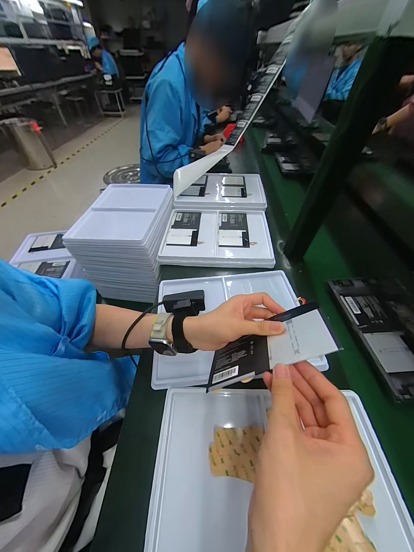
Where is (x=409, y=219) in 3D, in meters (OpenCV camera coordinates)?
(1.340, -0.372, 1.289)

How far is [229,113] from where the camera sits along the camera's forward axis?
1591 mm

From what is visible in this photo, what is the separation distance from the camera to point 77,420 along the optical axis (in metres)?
0.23

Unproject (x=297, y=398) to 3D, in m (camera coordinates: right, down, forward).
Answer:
(0.098, 0.133, 0.210)

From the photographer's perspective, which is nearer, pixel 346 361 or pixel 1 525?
pixel 1 525

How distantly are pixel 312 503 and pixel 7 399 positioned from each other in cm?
23.4

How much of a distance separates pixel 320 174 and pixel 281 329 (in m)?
0.33

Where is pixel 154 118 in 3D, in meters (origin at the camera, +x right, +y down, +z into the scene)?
(-0.204, -0.617, 0.761)

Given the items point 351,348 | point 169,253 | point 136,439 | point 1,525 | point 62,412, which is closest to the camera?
point 1,525

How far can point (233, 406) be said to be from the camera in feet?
1.07

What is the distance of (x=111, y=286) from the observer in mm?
689

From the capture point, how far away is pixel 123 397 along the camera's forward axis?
36.2 cm

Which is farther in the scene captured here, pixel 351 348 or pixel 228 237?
pixel 228 237

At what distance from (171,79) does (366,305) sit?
3.132ft

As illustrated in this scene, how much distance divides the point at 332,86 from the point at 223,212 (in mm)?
2426

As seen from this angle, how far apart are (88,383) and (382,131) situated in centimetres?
182.0

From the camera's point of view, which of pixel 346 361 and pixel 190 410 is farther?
pixel 346 361

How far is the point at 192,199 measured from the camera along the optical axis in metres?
0.71

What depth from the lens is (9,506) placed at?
15.5cm

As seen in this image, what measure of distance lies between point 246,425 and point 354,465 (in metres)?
0.20

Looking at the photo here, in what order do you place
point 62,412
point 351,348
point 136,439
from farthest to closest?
point 351,348 → point 136,439 → point 62,412

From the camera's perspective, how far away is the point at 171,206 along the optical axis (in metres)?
0.69

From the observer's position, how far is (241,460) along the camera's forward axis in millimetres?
286
